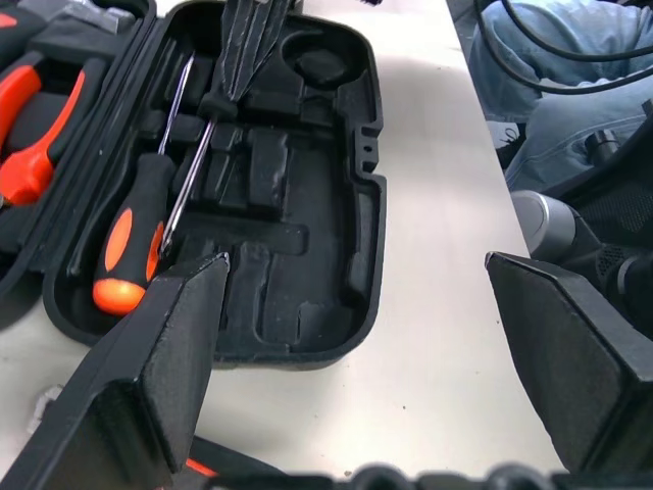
1. Give an estimate of the distance between the surface at (414,221) and the surface at (316,81). Use inches.
4.4 inches.
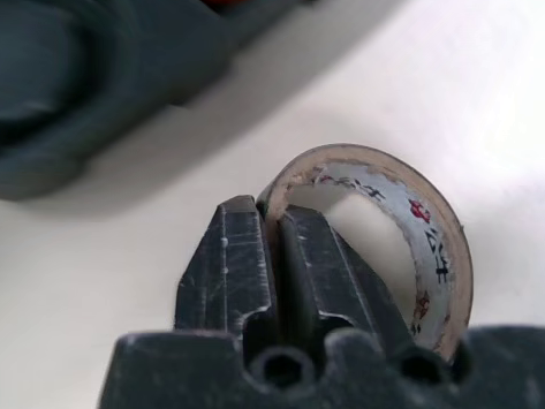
2. Give an estimate of the distance between the surface at (364,130) and the surface at (379,169). Use inches.
0.5 inches.
